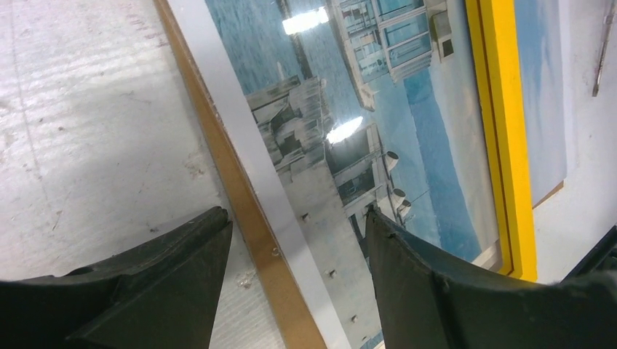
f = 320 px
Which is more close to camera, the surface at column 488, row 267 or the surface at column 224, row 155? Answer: The surface at column 224, row 155, I think.
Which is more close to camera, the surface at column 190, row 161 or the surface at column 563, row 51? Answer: The surface at column 190, row 161, I think.
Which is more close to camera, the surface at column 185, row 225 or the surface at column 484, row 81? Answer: The surface at column 185, row 225, I think.
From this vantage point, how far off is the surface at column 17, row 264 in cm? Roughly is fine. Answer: About 12 centimetres from the camera.
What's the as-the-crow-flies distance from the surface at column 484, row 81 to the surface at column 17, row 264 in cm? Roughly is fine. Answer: Roughly 27 centimetres in a straight line.
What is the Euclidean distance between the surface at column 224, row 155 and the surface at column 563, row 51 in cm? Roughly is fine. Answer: I get 31 centimetres.
